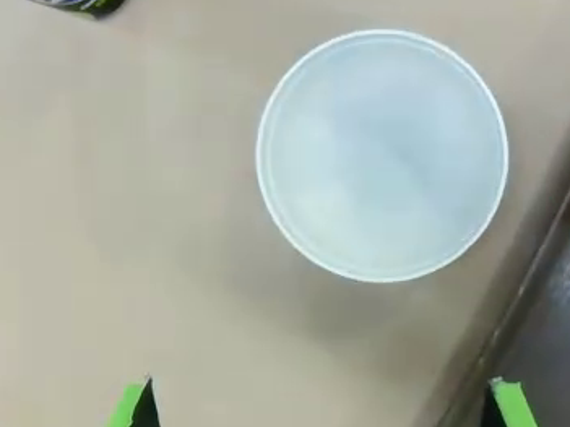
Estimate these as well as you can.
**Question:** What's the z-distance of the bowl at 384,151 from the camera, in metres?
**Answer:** I'd estimate 0.299 metres.

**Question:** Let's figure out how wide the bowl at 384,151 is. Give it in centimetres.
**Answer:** Maybe 11.2 centimetres.

